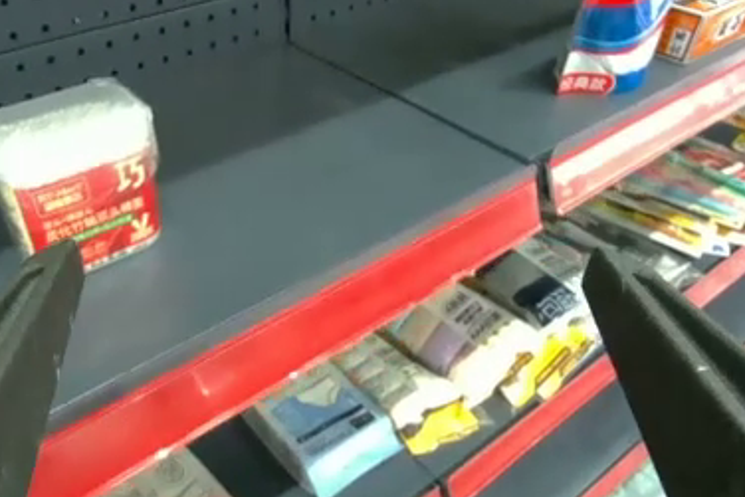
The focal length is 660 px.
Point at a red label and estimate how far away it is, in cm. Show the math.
Pixel: (94, 206)
Opposite edges: (28, 236), (155, 198)
Size in the image = sqrt((155 - 28)^2 + (236 - 198)^2) = 133 px
True size ≈ 7.4 cm
Depth = focal length * true size / size in the image = 660 * 7.4 / 133 = 36.7 cm
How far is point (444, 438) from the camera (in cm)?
80.3
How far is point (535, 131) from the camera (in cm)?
50.6
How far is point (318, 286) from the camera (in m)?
0.386
